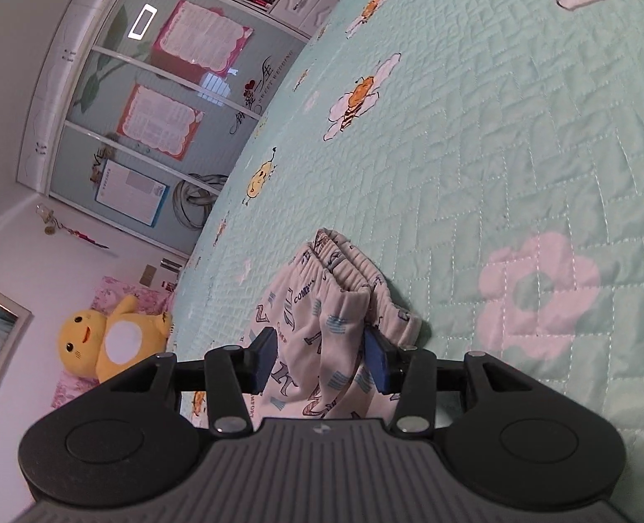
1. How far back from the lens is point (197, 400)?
Estimated at 45.5 centimetres.
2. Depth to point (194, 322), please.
Maybe 71.5 centimetres.
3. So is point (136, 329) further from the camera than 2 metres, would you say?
No
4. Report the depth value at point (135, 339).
Somewhere near 118.5 centimetres.
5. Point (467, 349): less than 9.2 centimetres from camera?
No
